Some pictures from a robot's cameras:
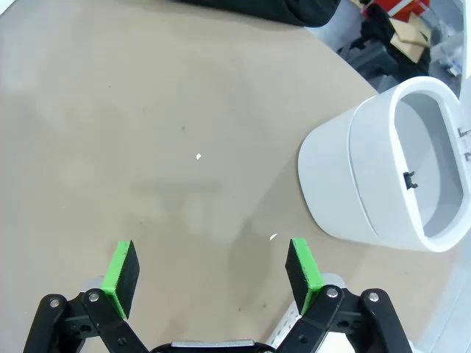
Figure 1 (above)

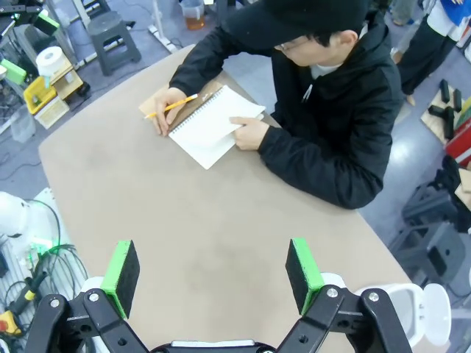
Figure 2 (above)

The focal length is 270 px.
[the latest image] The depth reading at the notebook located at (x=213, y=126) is 66.7 cm.
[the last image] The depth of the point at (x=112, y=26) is 151.7 cm.
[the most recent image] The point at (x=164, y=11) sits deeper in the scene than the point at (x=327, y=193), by 151.6 cm.
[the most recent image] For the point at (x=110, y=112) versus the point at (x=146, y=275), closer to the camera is the point at (x=146, y=275).
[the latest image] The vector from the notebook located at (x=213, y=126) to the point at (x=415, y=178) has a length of 161.6 cm.
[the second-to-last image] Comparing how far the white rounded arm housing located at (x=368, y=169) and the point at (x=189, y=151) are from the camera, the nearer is the white rounded arm housing located at (x=368, y=169).
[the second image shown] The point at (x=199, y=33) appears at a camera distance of 195.2 cm.
